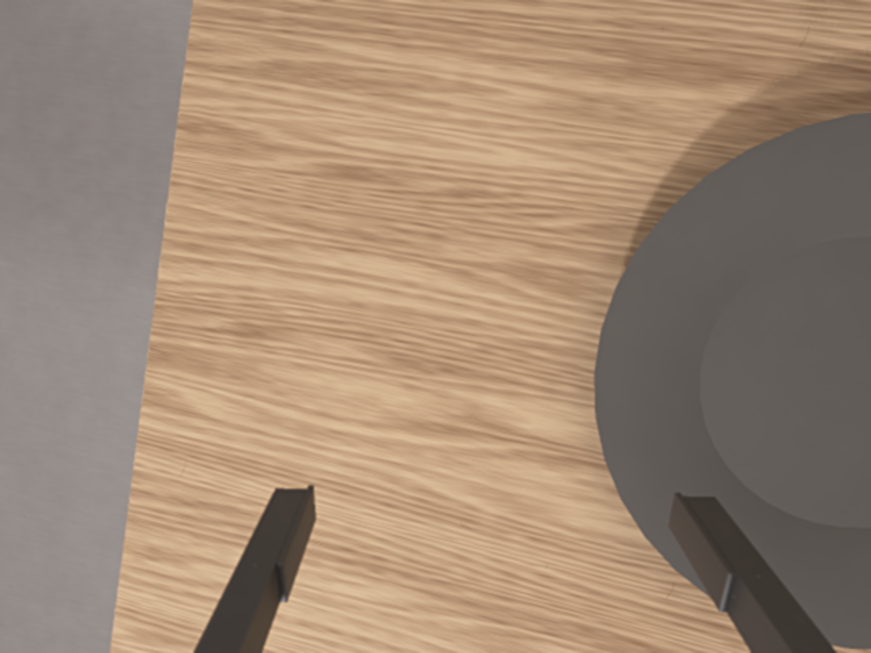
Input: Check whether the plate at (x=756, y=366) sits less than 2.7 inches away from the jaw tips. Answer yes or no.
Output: no
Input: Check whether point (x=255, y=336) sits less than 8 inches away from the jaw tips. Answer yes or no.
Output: yes
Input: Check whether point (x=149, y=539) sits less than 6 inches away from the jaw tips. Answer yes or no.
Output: no
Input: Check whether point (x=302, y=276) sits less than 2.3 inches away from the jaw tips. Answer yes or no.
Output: no
